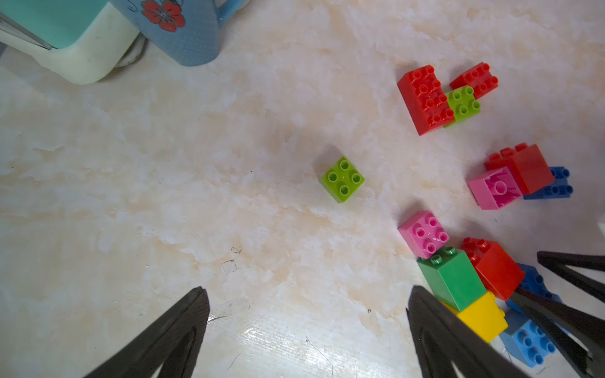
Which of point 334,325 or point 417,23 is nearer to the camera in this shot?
point 334,325

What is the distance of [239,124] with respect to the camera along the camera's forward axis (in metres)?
0.22

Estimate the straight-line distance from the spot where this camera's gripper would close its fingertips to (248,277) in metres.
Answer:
0.13

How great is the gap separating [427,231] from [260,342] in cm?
18.6

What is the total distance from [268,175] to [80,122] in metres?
0.19

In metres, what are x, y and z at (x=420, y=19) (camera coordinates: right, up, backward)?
(0.141, 0.185, -0.258)

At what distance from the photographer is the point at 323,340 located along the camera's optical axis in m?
0.20

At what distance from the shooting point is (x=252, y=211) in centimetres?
21.2

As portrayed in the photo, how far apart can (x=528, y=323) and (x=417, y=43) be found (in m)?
0.29

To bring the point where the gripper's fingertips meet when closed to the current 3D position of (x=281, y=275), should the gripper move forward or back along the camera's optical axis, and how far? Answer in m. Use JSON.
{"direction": "forward", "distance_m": 0.111}

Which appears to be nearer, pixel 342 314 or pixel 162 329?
pixel 162 329

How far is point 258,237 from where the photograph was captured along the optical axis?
21.0 cm

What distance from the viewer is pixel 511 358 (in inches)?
8.41

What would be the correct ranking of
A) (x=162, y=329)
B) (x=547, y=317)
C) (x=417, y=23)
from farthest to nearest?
(x=417, y=23)
(x=547, y=317)
(x=162, y=329)

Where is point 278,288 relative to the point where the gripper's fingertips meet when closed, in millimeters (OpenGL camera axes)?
(-25, -47, -110)

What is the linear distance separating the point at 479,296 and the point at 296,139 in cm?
21.7

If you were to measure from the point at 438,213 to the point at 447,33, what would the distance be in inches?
8.14

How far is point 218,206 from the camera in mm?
211

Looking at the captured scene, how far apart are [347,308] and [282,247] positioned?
0.279ft

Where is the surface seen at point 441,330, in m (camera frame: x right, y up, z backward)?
(0.049, -0.050, -0.075)

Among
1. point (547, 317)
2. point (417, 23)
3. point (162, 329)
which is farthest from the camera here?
point (417, 23)

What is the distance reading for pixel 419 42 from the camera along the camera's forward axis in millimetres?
253

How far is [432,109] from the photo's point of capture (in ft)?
0.73

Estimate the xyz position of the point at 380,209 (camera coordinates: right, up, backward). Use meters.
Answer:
(0.080, -0.028, -0.223)

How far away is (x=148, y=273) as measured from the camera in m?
0.20

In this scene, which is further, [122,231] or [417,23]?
[417,23]

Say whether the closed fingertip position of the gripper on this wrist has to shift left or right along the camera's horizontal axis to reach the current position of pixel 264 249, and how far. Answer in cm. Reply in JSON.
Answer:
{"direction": "left", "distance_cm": 3.9}
